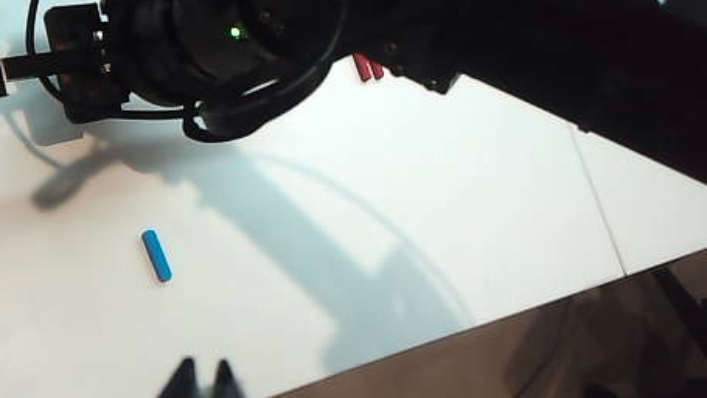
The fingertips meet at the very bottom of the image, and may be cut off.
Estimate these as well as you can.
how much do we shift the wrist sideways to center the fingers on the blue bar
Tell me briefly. Roughly 6.6 cm left.
